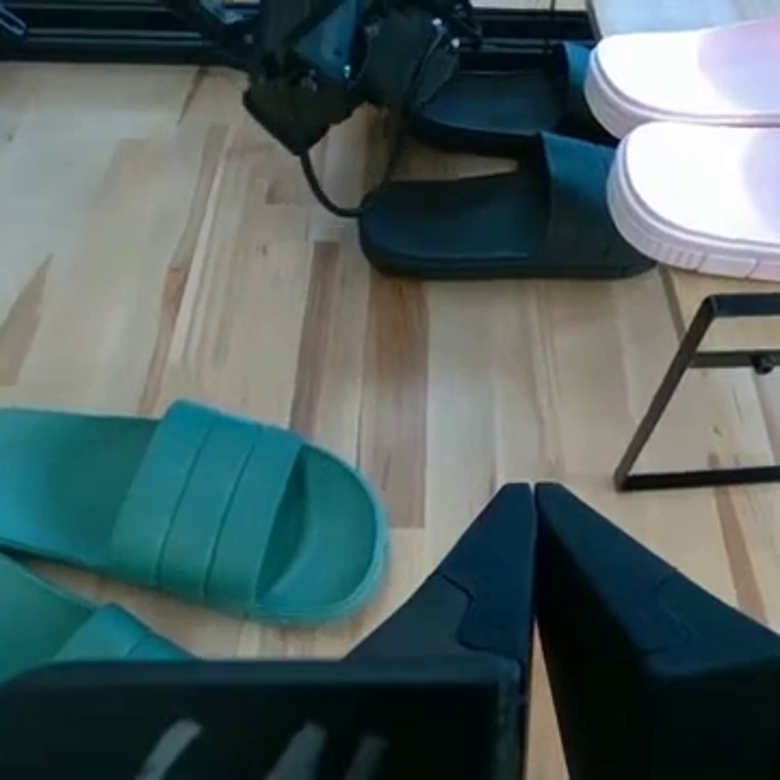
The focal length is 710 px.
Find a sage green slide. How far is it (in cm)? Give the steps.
Pixel: (187, 501)
Edge pixels: (134, 581), (185, 402)
Size in pixels = √((185 - 134)² + (581 - 402)²) = 186 px
True size ≈ 9.7 cm
Depth = focal length · true size / size in pixels = 710 · 9.7 / 186 = 37.0 cm
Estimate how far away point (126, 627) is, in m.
0.324
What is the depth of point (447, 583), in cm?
7.2
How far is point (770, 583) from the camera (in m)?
0.405
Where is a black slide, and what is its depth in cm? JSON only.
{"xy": [518, 224], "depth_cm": 51.4}
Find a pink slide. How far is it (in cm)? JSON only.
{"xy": [770, 72], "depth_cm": 37.9}
